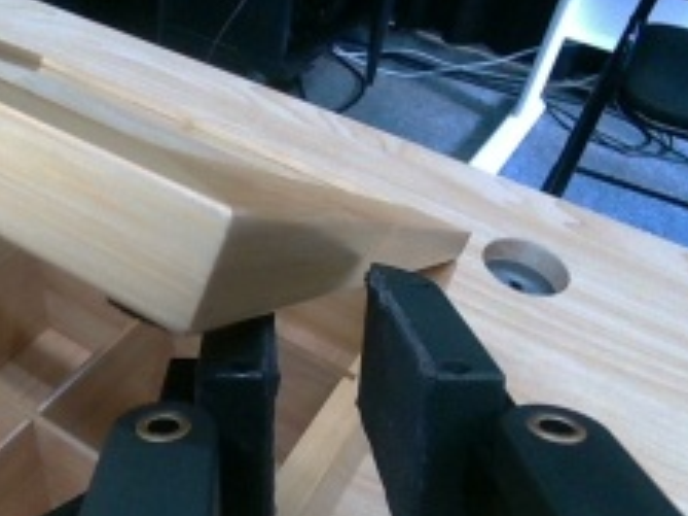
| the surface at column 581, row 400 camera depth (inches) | 13.1 |
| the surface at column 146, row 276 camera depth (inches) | 2.9 |
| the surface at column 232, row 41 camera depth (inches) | 65.1 |
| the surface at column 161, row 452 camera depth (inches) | 2.5 |
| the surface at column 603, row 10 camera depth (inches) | 65.1 |
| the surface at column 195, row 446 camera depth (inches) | 2.6 |
